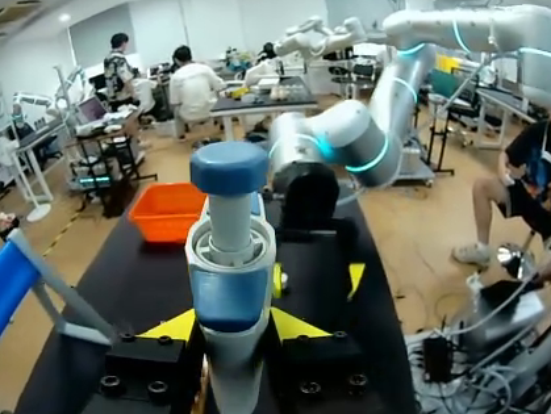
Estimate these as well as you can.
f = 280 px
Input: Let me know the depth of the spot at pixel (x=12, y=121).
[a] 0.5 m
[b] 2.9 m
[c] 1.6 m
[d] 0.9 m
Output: [b] 2.9 m
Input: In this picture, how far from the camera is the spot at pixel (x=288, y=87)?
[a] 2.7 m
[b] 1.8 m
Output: [b] 1.8 m
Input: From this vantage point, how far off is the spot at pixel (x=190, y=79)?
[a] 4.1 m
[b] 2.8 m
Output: [b] 2.8 m
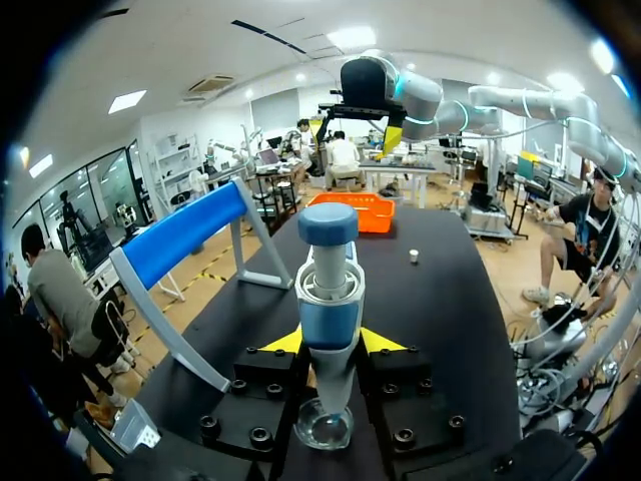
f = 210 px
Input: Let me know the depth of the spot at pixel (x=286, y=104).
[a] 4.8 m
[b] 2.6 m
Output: [a] 4.8 m
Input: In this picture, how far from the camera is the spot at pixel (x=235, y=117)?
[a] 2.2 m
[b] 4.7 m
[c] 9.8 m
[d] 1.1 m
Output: [b] 4.7 m
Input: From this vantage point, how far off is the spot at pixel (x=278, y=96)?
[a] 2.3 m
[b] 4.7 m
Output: [b] 4.7 m
